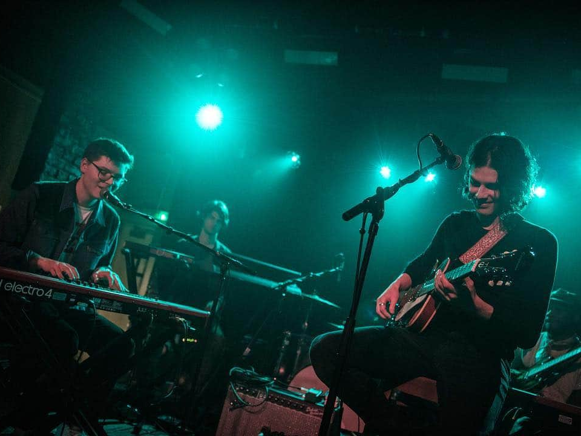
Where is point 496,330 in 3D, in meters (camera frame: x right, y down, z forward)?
(1.17, 0.64, 2.20)

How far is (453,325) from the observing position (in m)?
2.41

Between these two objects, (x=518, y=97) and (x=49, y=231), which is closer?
(x=49, y=231)

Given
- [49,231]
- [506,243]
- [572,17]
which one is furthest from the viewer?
[572,17]

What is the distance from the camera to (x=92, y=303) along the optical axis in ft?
8.55

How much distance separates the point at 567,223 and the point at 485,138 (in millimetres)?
5370

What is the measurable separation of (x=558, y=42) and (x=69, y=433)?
6.21 m

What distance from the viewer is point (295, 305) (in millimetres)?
6403

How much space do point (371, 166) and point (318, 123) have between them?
1.61m

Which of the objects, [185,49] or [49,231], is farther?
[185,49]

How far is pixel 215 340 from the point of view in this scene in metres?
5.16

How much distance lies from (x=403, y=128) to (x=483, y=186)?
4574 mm

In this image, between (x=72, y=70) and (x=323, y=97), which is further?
(x=323, y=97)

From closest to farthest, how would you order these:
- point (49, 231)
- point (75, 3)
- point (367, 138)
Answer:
point (49, 231)
point (75, 3)
point (367, 138)

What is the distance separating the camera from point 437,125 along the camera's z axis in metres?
6.68

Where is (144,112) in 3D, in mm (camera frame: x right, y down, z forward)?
(-2573, -1849, 6832)

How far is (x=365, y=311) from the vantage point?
802 centimetres

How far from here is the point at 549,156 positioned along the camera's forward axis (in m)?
6.32

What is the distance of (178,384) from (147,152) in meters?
4.67

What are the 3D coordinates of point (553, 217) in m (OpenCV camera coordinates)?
(4.76, -0.02, 7.05)

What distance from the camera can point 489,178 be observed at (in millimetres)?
2719

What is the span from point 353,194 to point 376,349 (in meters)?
6.42

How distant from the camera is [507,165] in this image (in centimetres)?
274
